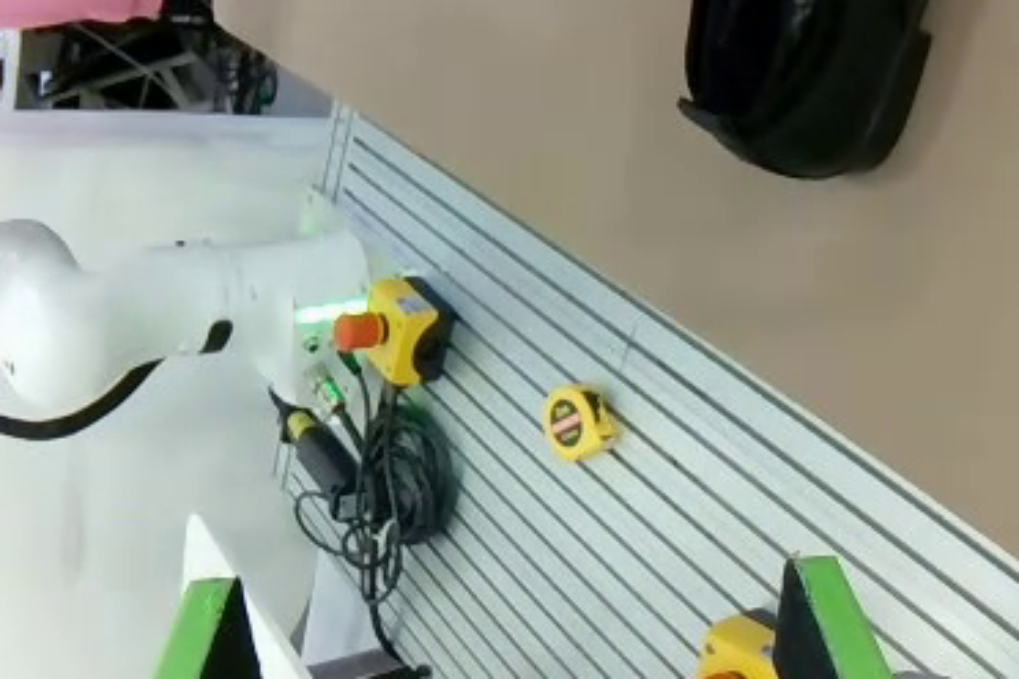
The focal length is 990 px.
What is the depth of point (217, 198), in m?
2.09
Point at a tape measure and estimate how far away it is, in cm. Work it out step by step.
Location: (582, 428)
Edge pixels: (557, 389), (595, 453)
Size in the image = √((595 − 557)² + (453 − 389)²) = 74 px
Actual size ≈ 6.0 cm
Distance = focal length × actual size / size in the image = 990 × 6.0 / 74 = 80.3 cm
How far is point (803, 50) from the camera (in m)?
0.36
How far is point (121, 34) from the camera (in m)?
3.39
